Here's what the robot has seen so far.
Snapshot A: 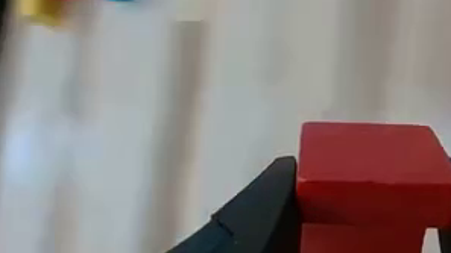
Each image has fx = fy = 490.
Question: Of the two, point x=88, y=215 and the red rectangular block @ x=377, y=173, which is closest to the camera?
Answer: red rectangular block @ x=377, y=173

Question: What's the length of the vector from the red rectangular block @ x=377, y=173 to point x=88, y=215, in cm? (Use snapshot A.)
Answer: 32

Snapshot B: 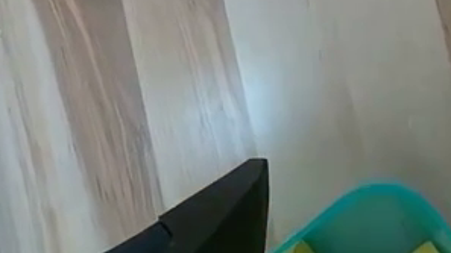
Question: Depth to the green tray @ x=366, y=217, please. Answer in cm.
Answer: 20

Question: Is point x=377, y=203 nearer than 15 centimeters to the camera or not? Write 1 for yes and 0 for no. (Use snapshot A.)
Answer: 1

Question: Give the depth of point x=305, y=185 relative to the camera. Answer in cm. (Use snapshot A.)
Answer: 9

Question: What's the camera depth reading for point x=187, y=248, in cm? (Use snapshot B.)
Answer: 7

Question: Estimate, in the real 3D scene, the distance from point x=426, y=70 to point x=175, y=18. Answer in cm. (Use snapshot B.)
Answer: 11

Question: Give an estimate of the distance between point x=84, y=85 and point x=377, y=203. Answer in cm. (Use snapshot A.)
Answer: 34

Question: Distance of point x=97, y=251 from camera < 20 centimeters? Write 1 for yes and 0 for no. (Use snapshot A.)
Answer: 0

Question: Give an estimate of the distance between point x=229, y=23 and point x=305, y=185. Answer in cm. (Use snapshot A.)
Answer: 25

